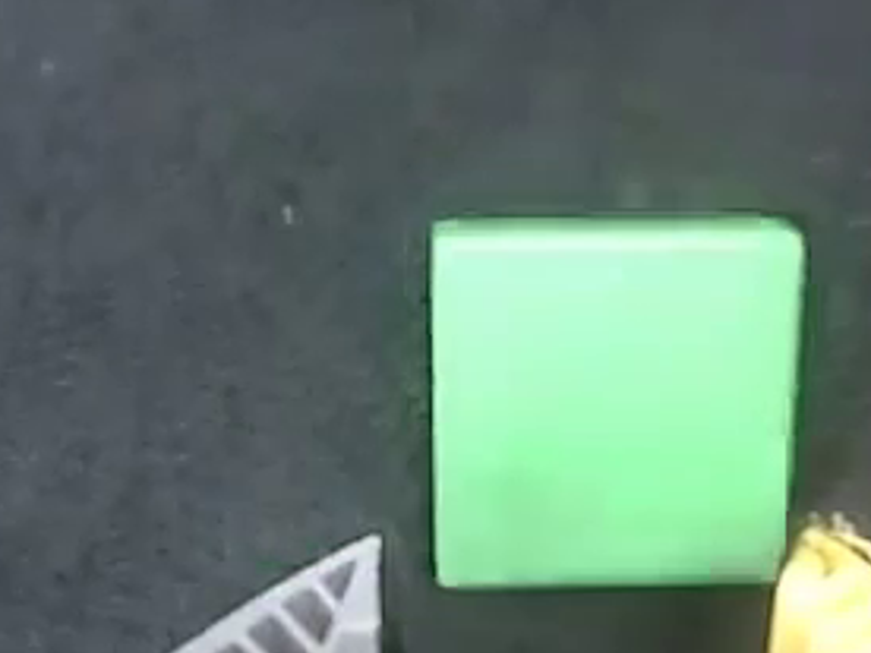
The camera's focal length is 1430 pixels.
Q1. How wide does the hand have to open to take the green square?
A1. It measures about 3.5 cm.

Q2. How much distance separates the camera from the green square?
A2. The depth is 13.3 cm.

